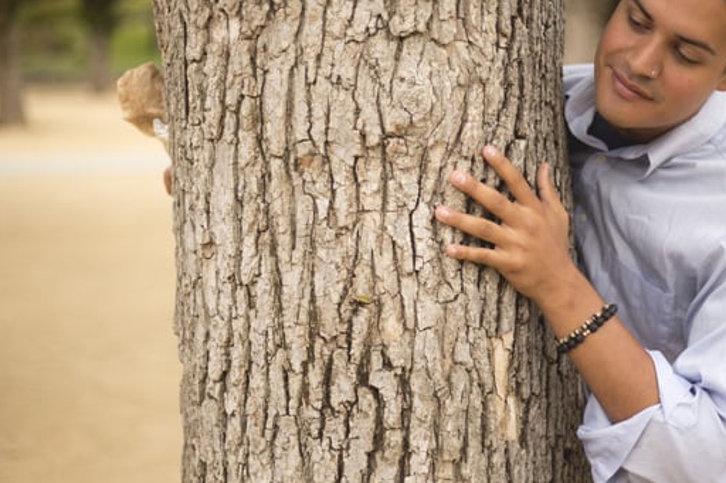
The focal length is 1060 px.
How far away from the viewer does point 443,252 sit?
162 centimetres

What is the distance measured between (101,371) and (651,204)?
5.27 metres

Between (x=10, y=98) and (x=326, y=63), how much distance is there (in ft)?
70.3

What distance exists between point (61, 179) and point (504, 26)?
14453mm

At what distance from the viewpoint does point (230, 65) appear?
1.64 meters

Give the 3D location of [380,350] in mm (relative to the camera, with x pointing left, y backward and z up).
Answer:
(-27, -1621, -165)

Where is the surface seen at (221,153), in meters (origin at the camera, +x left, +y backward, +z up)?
(0.22, -1.67, 0.14)

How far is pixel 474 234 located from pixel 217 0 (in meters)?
0.53

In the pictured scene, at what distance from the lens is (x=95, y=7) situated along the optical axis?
1144 inches

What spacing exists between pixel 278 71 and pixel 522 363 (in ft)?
1.98

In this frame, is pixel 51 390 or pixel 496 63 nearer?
pixel 496 63

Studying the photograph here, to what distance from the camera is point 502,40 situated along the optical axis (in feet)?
5.39

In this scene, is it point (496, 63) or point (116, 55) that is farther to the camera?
point (116, 55)

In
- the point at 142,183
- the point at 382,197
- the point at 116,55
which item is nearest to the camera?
the point at 382,197

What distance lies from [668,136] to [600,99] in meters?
0.13

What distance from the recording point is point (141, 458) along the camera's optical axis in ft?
17.1

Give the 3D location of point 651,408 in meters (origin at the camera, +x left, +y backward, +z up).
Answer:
(-0.42, -1.55, -0.25)

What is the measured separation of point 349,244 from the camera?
1.61 m

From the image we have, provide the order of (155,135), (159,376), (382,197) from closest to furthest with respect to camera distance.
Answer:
1. (382,197)
2. (155,135)
3. (159,376)

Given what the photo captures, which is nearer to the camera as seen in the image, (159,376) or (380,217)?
(380,217)

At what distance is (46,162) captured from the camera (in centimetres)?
1750

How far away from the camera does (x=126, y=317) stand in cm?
782

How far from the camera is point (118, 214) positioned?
1243 centimetres
